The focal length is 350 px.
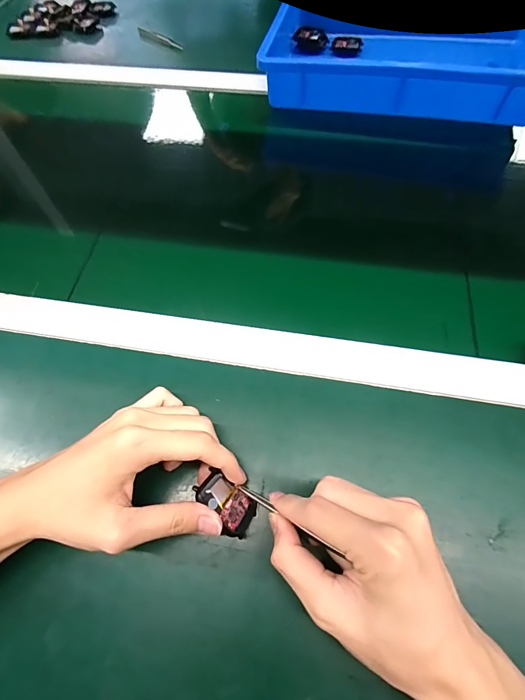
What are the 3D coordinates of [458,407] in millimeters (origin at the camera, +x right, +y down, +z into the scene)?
(166, 49, 297)

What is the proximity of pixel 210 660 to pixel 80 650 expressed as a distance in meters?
0.09

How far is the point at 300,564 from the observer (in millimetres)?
217

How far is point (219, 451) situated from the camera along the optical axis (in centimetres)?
25.1

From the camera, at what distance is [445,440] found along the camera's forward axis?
288 millimetres

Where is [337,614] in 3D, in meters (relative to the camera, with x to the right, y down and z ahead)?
(0.042, 0.149, 0.198)

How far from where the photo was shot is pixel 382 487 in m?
0.27

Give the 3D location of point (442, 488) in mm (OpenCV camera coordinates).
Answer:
(140, 108, 272)

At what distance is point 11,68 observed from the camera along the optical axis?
559 mm

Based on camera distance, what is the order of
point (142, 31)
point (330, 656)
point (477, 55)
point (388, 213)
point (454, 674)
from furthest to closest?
1. point (388, 213)
2. point (142, 31)
3. point (477, 55)
4. point (330, 656)
5. point (454, 674)

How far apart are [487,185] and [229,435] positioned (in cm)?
87.0

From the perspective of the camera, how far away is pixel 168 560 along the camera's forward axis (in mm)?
259

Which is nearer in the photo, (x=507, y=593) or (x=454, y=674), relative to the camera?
(x=454, y=674)

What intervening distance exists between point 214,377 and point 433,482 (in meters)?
0.20

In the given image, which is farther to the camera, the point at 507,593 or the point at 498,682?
the point at 507,593

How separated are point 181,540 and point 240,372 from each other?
0.465ft

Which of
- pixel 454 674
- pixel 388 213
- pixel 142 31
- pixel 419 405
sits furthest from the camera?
pixel 388 213

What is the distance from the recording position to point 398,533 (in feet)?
0.61

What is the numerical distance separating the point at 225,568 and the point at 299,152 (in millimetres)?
901

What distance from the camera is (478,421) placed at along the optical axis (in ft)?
0.95

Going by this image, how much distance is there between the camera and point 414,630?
0.597 ft

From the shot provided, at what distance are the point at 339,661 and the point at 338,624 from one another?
0.06 meters
